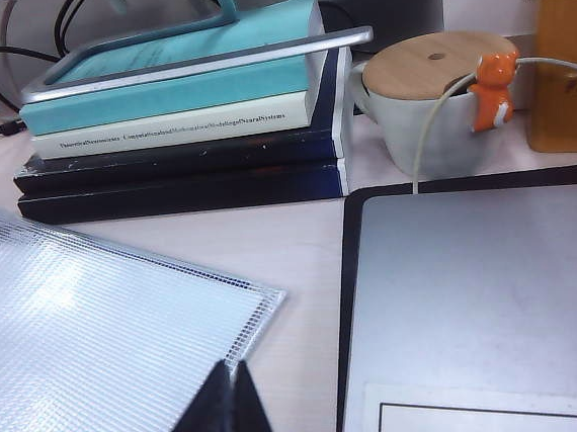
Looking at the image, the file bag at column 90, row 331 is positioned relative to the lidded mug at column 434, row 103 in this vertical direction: down.
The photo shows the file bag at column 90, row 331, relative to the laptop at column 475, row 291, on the left.
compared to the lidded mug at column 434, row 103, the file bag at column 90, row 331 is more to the left in this shot.
